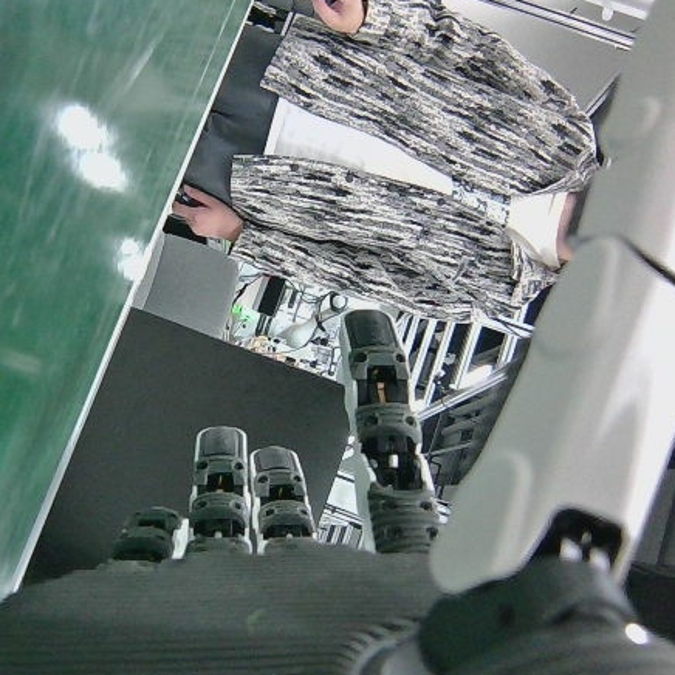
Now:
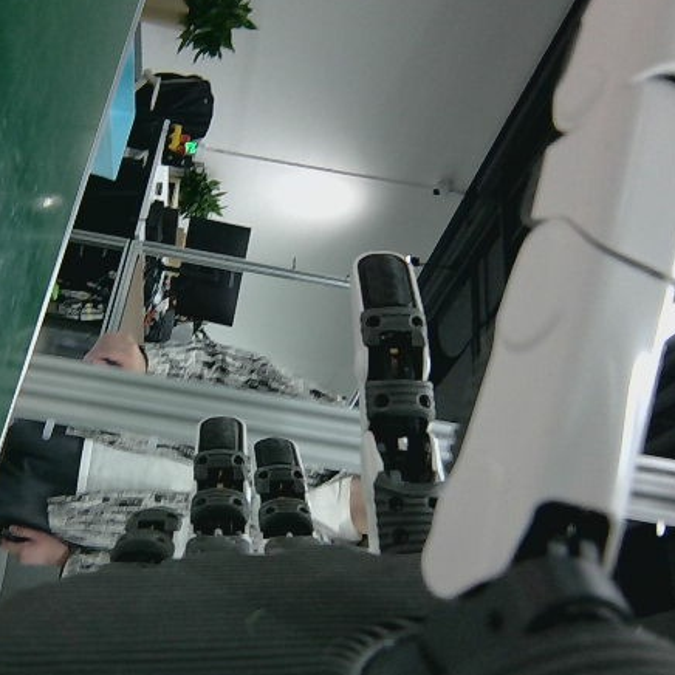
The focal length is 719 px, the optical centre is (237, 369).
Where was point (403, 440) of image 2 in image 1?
moved
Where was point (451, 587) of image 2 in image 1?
on the gripper
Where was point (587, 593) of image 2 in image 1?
on the gripper
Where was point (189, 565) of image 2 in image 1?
on the gripper
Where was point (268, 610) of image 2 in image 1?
on the gripper
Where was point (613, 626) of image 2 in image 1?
on the gripper
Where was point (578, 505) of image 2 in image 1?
on the gripper
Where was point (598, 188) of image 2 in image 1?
moved
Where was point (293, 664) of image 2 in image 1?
on the gripper
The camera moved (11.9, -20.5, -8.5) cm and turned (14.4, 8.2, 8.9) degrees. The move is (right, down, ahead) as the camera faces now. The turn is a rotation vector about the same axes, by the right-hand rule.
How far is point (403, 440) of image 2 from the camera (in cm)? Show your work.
Same point in image 1: it moved, so can't triangulate
Estimated depth ≈ 18.0 cm
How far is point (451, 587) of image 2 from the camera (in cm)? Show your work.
Same point in image 1: it moves with the camera, so can't triangulate
Estimated depth ≈ 7.6 cm
